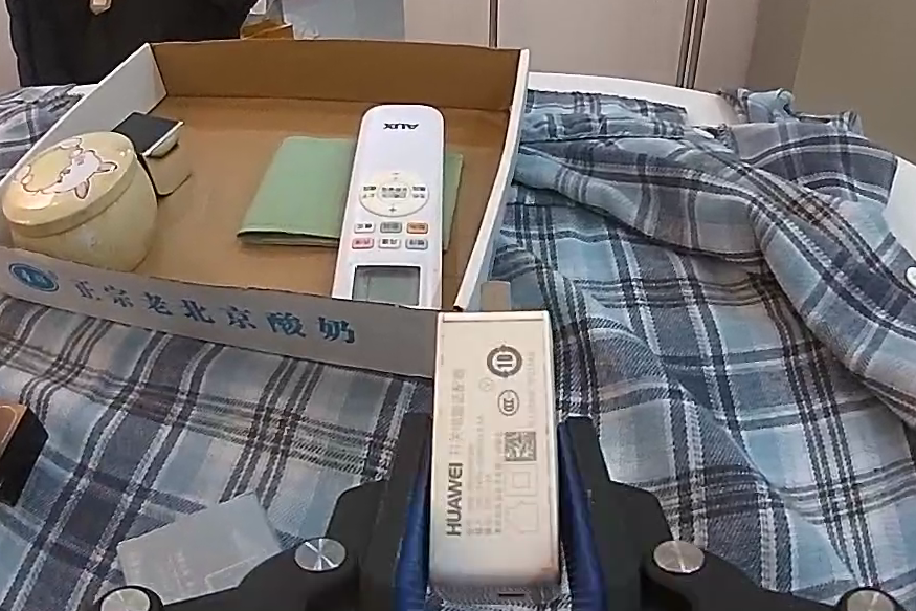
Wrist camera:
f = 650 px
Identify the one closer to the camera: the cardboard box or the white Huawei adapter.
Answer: The white Huawei adapter
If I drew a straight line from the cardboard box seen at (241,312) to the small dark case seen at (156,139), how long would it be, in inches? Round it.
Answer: 5 inches
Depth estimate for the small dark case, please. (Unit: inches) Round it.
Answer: 11 inches
